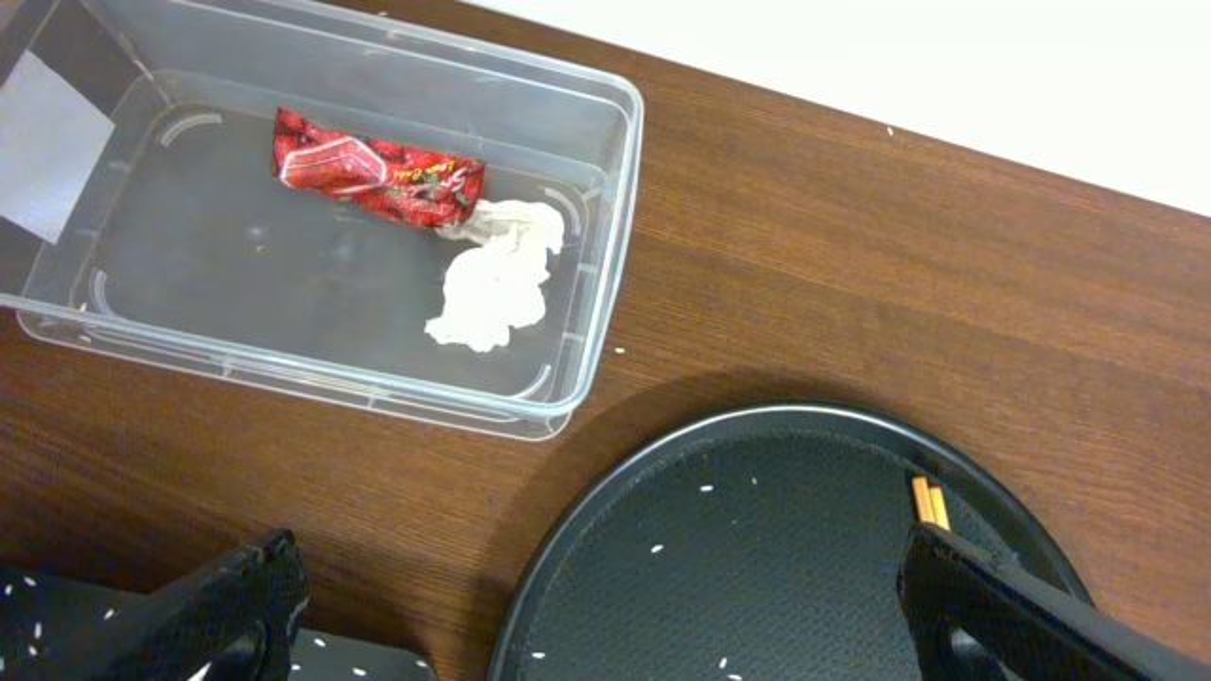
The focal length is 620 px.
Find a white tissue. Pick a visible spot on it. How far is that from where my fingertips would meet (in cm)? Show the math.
Where the fingertips would meet: pixel (602, 558), depth: about 9.5 cm
White tissue: pixel (515, 227), depth: about 37.2 cm
Ahead = object depth - fingertip depth = 37.2 - 9.5 = 27.7 cm
Right of the fingertips: about -5.5 cm
Down from the fingertips: about -10.2 cm
Straight-line distance = sqrt(ahead^2 + right^2 + down^2) = sqrt(27.7^2 + (-5.5)^2 + (-10.2)^2) = 30.0 cm
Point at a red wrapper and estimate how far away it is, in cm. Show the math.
Pixel: (419, 186)
Edge pixels: (274, 147), (475, 200)
Apparent span = sqrt((475 - 274)^2 + (200 - 147)^2) = 208 px
Actual span: about 13.2 cm
Distance = focal length * actual span / apparent span = 620 * 13.2 / 208 = 39.3 cm
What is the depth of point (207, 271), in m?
0.38
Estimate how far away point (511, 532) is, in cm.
35.4
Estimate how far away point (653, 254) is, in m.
0.42
